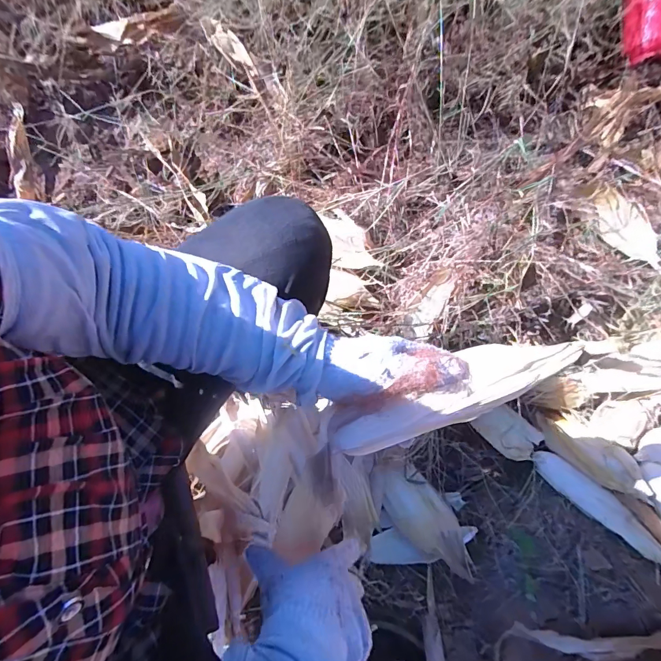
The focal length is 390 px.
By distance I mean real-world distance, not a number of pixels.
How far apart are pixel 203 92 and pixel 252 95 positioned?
0.129m

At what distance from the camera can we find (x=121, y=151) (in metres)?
0.949

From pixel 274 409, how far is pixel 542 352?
0.491m

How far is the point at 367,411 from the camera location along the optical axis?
0.382 metres

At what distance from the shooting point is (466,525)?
2.367 feet

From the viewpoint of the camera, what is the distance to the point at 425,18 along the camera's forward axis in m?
0.711

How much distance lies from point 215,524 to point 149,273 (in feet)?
1.383

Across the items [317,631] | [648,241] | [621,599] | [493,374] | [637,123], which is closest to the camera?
[317,631]

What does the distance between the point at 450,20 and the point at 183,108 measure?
0.619m

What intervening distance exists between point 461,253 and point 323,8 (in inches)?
20.35

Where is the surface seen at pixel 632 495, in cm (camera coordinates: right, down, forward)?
(49.0, 26.8, 66.0)

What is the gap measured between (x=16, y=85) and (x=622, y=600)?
1638 millimetres

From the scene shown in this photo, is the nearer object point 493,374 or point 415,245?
point 493,374

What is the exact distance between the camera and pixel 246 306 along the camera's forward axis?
0.364 meters

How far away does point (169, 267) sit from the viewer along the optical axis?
34.4cm

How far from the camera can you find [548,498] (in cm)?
71.9

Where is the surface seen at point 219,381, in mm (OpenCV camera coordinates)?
(-126, 57, 439)

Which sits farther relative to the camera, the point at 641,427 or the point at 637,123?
the point at 637,123

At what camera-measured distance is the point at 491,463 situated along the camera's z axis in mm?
763

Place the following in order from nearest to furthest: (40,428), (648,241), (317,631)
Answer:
(40,428)
(317,631)
(648,241)

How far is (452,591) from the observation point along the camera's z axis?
69.5 centimetres

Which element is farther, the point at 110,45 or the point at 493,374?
the point at 110,45

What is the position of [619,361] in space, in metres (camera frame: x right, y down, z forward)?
(0.504, 0.055, 0.707)
